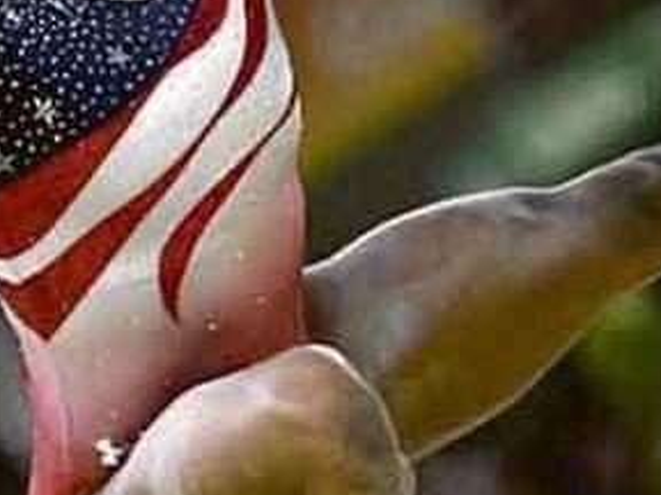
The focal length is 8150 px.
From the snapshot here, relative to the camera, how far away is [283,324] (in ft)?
27.8

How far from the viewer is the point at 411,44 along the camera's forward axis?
16.5m

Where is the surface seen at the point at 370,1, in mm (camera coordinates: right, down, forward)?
(81, -500, 16505)

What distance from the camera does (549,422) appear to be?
1575 cm

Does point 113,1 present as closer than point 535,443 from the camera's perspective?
Yes

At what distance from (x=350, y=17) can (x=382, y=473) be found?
8701 millimetres

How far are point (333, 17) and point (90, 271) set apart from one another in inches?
324

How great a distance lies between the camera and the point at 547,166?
15953 mm

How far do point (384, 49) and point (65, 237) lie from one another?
8258 mm

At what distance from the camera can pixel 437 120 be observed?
16.4 meters

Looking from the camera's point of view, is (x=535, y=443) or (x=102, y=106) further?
(x=535, y=443)

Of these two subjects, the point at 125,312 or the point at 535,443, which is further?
the point at 535,443

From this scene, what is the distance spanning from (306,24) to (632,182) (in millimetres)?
7639

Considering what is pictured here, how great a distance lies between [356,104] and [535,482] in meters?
1.08

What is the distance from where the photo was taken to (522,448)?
623 inches

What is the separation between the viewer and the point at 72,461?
8466mm

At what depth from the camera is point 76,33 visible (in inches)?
323

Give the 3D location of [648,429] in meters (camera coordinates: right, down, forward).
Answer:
(0.61, 0.35, 15.69)

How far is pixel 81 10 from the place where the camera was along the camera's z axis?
8.24m

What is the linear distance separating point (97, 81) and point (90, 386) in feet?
1.17

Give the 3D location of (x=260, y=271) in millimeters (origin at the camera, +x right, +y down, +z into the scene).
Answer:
(-73, 25, 8448)
